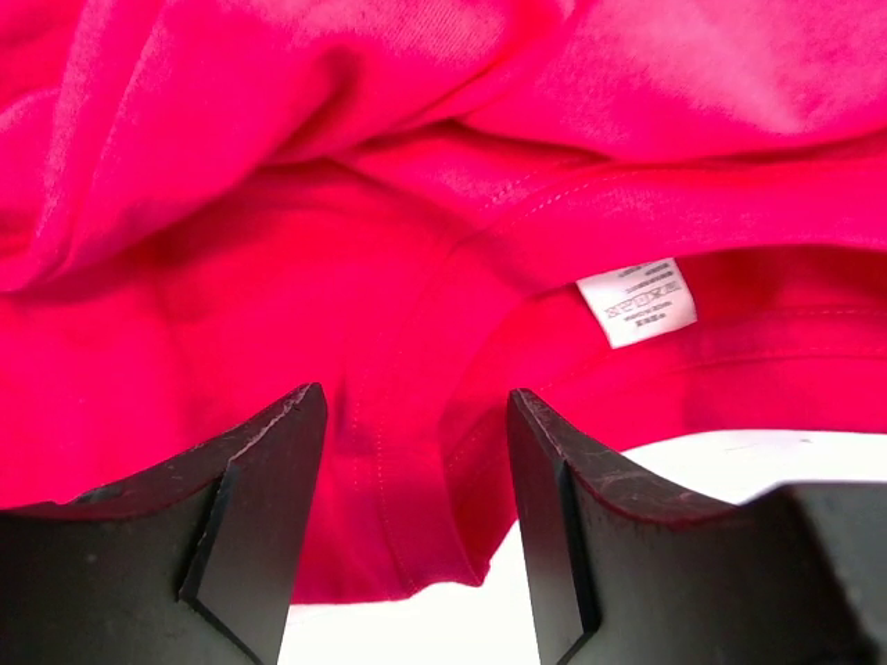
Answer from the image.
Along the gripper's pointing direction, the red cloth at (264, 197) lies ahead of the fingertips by 3.8 cm.
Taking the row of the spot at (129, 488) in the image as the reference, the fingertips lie above it.
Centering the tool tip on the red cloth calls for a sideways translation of 4.0 cm left.
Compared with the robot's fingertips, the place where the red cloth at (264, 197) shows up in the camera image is higher.
